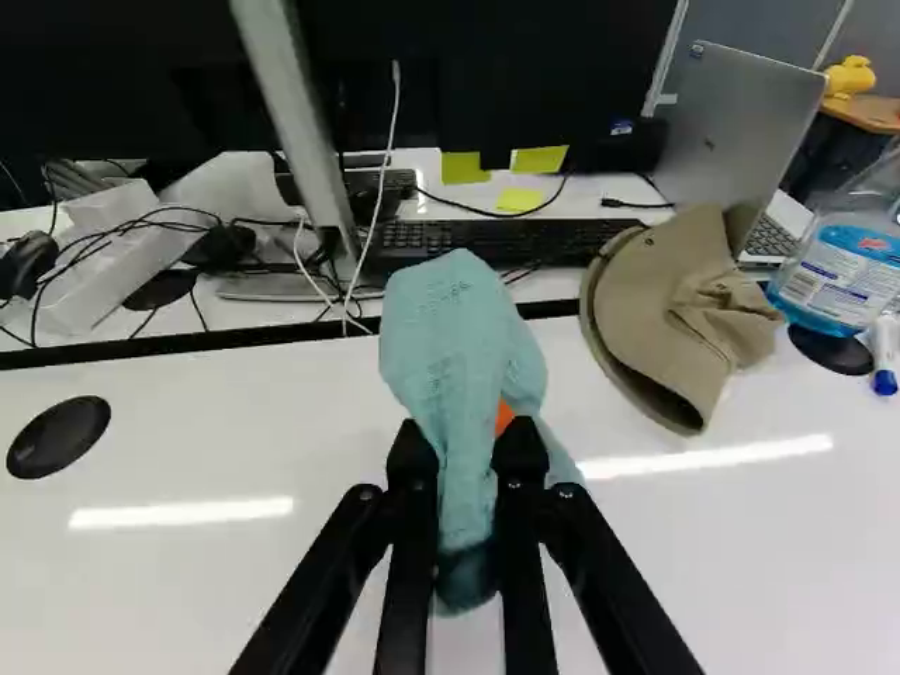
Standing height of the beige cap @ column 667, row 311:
0.059 meters
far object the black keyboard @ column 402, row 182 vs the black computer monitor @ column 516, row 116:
The black keyboard
